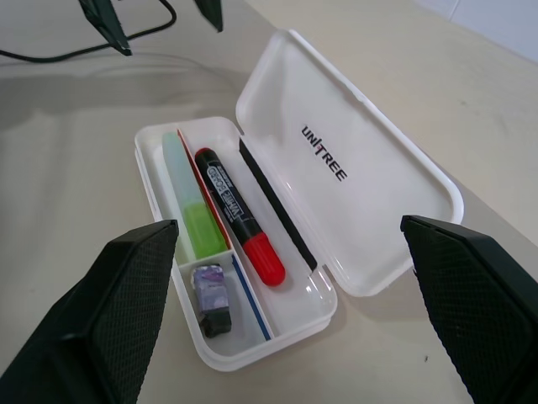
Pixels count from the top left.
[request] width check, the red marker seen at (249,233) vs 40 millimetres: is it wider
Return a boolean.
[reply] false
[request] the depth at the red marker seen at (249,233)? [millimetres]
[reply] Estimated at 213 millimetres.
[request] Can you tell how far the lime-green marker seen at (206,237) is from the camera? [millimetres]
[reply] Looks like 202 millimetres.
